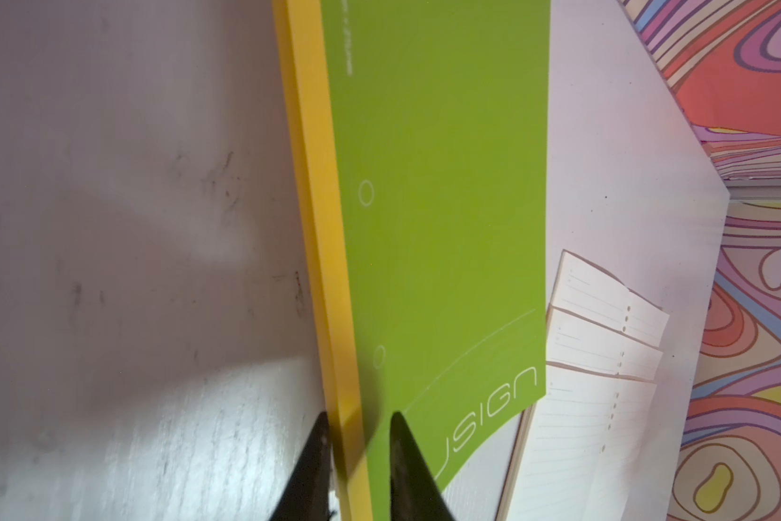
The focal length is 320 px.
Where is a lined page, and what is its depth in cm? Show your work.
Position in the image: (581, 345)
Edges: (591, 370), (607, 329)
Size in pixels = √((607 − 591)² + (370 − 329)²) = 44 px
Physical size ≈ 3.8 cm
Depth = focal length × physical size / size in pixels = 320 × 3.8 / 44 = 27.6 cm
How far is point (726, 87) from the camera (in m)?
0.356
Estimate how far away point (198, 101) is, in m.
0.088
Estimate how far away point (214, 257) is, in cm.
9.5
